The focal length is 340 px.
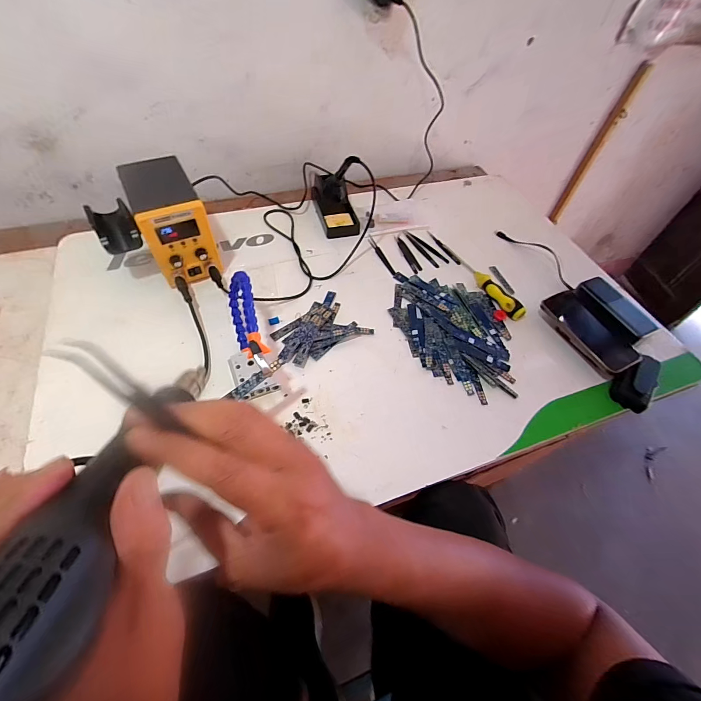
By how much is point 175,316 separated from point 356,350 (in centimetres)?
29.4

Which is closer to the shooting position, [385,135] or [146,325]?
[146,325]

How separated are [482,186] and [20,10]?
33.38 inches

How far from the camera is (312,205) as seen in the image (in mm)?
736

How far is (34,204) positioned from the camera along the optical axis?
654mm

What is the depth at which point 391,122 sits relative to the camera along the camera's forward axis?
75.8cm

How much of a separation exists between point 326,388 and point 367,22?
0.657 meters

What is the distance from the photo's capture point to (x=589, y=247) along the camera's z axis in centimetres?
141.5

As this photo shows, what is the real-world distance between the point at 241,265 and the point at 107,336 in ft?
0.790

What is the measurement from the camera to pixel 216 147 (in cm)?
68.6

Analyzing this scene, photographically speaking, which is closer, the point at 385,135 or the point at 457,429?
the point at 457,429

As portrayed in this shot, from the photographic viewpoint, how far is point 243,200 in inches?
30.07

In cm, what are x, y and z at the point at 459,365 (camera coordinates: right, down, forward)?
(16.6, 2.4, 52.4)

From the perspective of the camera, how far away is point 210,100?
62.7cm

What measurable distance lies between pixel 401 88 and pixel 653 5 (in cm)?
58.0

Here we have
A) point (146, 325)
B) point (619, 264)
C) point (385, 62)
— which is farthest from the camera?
point (619, 264)

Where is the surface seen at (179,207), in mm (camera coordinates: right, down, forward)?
(-246, -206, 495)

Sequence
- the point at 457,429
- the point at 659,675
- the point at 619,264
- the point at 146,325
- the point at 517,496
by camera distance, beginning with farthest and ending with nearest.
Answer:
the point at 619,264, the point at 517,496, the point at 146,325, the point at 457,429, the point at 659,675

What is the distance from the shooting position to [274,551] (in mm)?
182

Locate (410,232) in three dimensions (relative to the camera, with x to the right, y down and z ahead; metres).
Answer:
(0.123, -0.239, 0.696)

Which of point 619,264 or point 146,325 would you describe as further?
point 619,264

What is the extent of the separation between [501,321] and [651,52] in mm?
841

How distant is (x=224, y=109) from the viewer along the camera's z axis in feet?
2.118
